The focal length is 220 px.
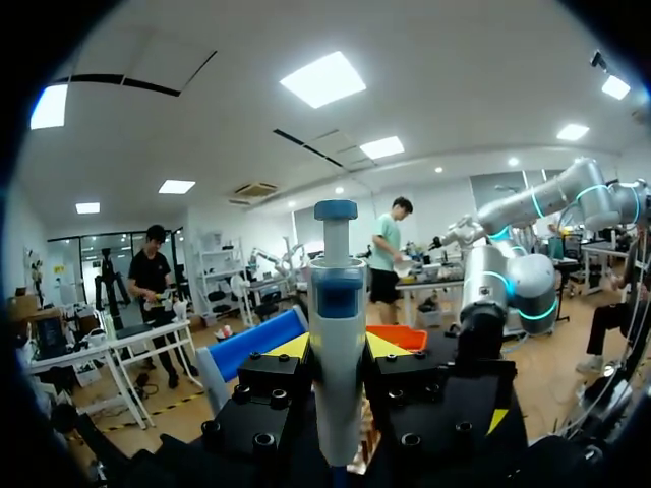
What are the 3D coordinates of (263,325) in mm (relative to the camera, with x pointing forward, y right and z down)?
(420, -151, 150)

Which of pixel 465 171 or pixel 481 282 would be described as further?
pixel 465 171

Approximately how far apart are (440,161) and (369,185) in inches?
71.24

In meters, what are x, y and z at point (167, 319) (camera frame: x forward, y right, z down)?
(1.428, -1.502, 0.580)

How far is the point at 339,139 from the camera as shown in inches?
106.33

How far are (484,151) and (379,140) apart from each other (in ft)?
6.753

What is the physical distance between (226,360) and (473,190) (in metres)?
5.701

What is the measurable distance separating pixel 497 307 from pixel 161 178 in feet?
12.791

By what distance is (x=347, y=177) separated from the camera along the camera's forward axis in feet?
13.473

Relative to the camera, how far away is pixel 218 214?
463.9 cm

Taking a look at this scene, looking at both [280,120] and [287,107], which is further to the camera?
[280,120]

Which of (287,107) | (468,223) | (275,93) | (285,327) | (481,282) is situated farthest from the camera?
(468,223)

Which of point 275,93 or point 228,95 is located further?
point 275,93

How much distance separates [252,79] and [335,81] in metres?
0.713

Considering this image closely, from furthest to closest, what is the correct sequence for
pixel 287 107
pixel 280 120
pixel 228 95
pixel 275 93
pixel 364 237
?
pixel 364 237
pixel 280 120
pixel 287 107
pixel 275 93
pixel 228 95

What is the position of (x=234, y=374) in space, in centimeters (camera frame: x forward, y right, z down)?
(30.9, -17.9, 21.2)

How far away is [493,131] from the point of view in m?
2.275

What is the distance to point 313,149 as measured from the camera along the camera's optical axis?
113.68 inches

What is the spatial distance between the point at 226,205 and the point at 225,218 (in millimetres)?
309

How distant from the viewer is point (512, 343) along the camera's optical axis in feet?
4.802

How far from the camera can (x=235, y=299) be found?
4.112 meters

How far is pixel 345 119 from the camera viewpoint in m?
2.194

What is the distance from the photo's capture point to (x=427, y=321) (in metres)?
2.398
